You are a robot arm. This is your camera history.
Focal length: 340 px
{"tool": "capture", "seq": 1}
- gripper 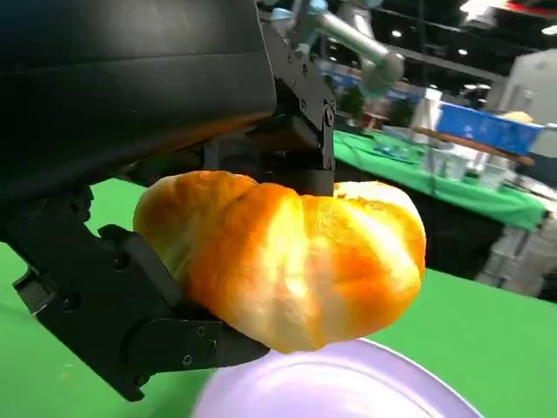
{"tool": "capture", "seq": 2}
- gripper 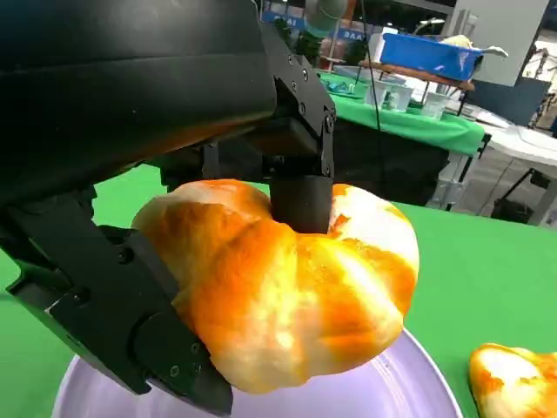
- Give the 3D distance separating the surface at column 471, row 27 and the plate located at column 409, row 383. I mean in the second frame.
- About 138.1cm, straight-line.
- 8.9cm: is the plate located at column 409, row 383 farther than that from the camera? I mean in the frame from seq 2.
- yep
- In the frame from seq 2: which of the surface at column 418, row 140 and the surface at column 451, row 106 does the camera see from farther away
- My answer is the surface at column 451, row 106.
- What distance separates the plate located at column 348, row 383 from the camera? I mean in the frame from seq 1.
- Its depth is about 24.7cm.
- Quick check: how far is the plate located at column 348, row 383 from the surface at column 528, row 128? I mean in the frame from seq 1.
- ~85.6cm
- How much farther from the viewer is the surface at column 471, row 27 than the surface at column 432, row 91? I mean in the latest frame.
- 32.3cm behind.
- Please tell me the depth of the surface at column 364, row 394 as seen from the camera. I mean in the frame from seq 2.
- Maybe 19.7cm.
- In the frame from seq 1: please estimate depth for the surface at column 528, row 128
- It's about 82.0cm away.
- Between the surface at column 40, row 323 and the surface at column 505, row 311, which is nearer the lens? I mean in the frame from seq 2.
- Looks like the surface at column 40, row 323.
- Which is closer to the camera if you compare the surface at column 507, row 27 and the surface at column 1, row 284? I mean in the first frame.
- It's the surface at column 1, row 284.
